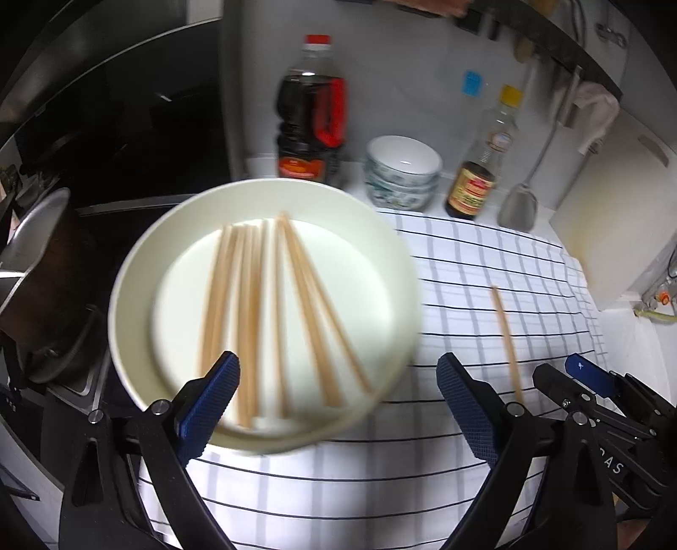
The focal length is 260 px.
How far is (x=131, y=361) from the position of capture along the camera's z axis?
0.163 metres

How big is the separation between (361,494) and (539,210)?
67.5 cm

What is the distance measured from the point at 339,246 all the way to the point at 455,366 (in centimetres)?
23.6

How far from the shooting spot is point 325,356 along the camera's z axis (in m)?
0.230

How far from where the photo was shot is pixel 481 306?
316 mm

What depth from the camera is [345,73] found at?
0.305 m

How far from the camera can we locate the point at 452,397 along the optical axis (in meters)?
0.093

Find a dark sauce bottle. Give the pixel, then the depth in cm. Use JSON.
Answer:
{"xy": [311, 123], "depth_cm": 29.3}

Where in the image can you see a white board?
(626, 212)

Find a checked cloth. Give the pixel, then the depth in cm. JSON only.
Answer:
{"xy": [466, 262], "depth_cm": 35.8}

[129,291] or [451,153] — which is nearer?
[129,291]

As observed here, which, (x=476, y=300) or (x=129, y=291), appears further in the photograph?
(x=476, y=300)

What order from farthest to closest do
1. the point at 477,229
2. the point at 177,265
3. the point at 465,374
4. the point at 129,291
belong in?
1. the point at 477,229
2. the point at 177,265
3. the point at 129,291
4. the point at 465,374

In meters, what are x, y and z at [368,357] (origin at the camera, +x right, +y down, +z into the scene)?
(0.028, 0.070, 0.236)

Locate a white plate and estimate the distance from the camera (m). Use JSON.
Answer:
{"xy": [127, 296], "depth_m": 0.194}

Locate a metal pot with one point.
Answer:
(38, 262)

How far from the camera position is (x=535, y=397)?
0.783 ft

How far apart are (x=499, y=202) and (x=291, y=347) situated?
51.6 centimetres

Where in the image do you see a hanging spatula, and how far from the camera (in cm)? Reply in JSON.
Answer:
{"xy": [518, 207], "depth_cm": 38.4}

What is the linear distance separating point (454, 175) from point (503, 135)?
168mm

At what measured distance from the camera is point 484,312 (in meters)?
0.311

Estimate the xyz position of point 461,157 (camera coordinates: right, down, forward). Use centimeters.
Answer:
(23.4, -23.9, 41.5)

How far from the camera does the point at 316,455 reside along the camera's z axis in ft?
0.640
